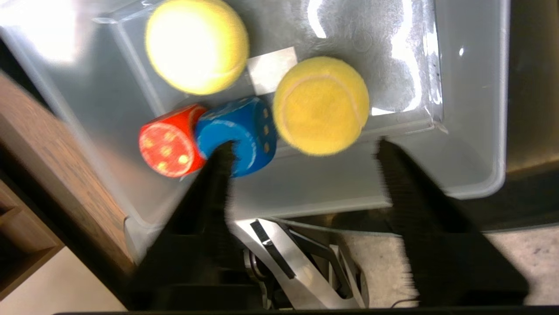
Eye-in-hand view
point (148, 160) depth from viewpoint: 23.4 cm
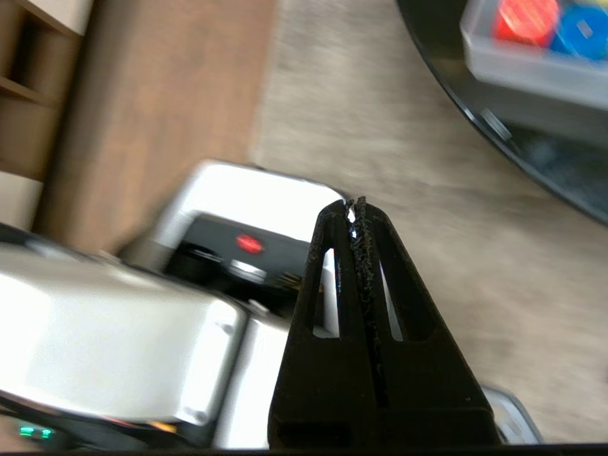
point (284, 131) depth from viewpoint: 92.7 cm
